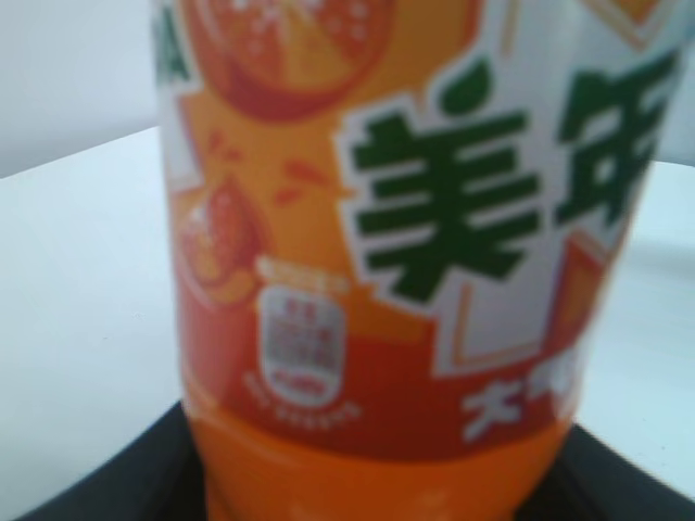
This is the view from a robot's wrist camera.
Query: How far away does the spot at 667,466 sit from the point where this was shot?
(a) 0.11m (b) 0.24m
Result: b
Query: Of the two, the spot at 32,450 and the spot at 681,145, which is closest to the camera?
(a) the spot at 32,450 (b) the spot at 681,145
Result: a
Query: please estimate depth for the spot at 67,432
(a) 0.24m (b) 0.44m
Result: a
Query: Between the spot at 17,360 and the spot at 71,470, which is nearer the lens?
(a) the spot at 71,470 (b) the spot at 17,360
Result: a
